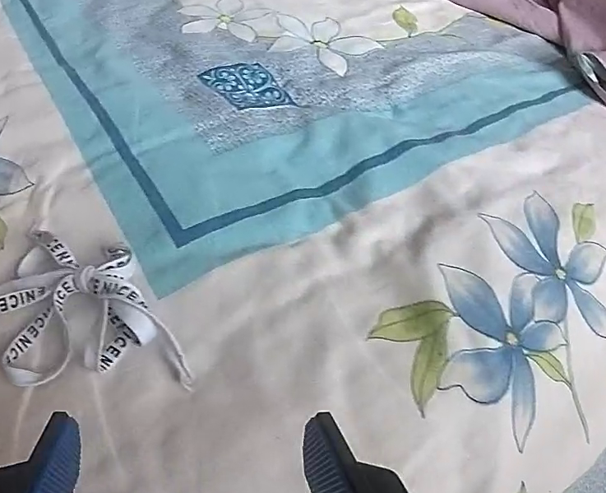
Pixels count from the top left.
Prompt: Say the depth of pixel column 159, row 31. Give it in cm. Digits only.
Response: 49.2

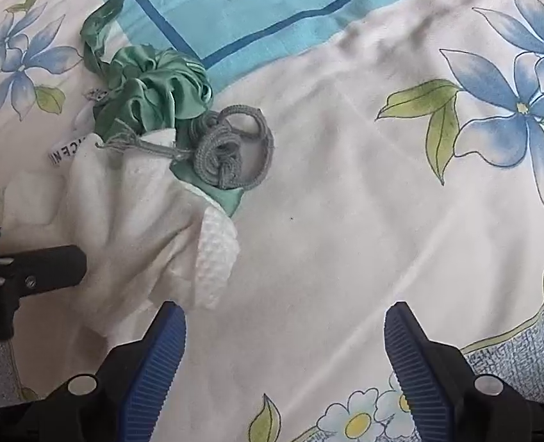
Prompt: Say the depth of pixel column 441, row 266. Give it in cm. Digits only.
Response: 18.2

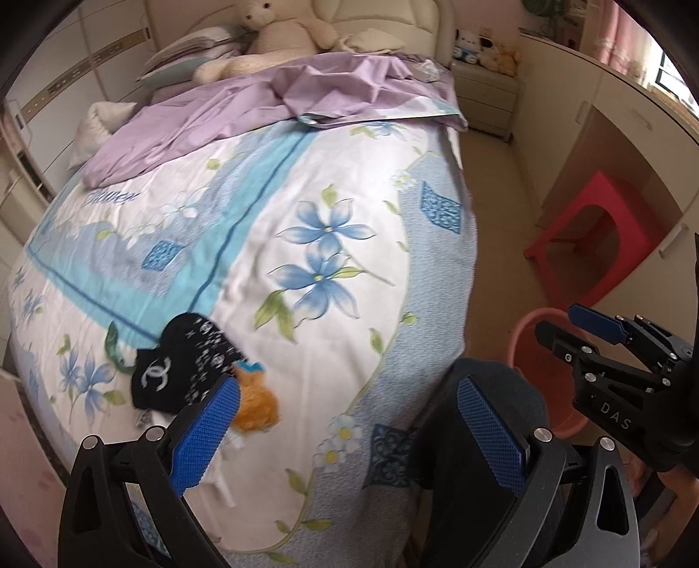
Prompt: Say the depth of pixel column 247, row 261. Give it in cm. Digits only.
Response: 35.6

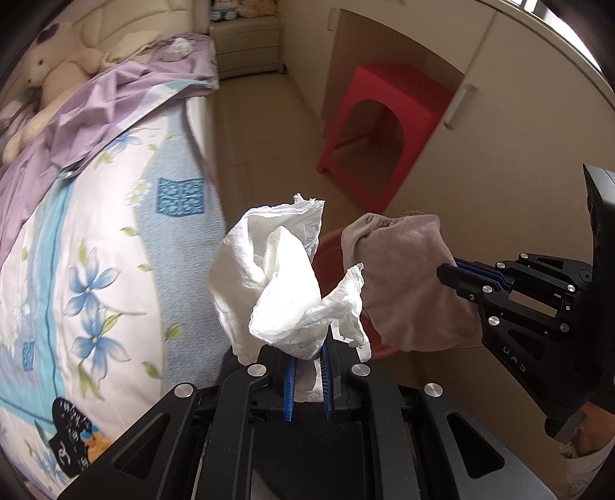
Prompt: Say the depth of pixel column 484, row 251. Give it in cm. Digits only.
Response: 32.1

